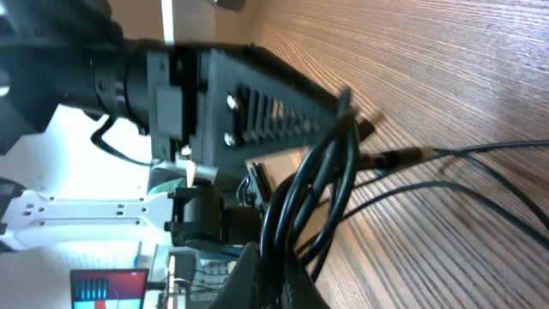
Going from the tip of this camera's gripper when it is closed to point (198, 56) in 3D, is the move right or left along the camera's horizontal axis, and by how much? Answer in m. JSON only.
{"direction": "left", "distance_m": 0.037}

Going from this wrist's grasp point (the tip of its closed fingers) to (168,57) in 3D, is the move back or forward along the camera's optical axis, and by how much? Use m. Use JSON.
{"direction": "forward", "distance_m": 0.041}

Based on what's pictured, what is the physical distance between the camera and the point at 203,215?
383 millimetres

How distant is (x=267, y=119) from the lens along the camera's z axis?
0.15 m

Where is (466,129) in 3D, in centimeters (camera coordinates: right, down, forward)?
(14.0, -1.8, 19.9)

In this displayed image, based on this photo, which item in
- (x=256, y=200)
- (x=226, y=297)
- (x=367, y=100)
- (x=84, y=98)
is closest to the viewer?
(x=226, y=297)

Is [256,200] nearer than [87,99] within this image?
No

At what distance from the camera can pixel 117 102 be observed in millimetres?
171

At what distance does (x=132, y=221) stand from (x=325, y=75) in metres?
0.32

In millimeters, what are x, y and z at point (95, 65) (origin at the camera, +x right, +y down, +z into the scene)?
(-107, -54, 168)

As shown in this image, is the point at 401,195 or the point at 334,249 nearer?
the point at 401,195

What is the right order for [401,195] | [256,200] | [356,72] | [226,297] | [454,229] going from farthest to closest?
[256,200]
[356,72]
[401,195]
[454,229]
[226,297]

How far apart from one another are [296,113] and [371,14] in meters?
0.24

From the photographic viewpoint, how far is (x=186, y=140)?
0.16 m

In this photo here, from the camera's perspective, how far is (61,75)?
0.564 feet

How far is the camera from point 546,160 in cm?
15.6

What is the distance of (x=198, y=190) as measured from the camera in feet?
1.33

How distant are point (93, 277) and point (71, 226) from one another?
1.59m

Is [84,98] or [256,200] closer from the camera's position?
[84,98]

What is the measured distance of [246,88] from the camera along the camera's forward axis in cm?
14.4

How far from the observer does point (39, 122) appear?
0.605 feet

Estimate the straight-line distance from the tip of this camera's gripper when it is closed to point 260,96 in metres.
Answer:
0.08

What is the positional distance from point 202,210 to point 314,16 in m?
0.34

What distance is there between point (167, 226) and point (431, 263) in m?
0.30

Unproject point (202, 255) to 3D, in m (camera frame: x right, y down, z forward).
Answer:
(-0.096, 0.140, 0.382)

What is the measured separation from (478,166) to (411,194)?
0.06m

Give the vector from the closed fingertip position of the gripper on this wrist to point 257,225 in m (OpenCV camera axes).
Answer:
(-0.021, 0.074, 0.331)
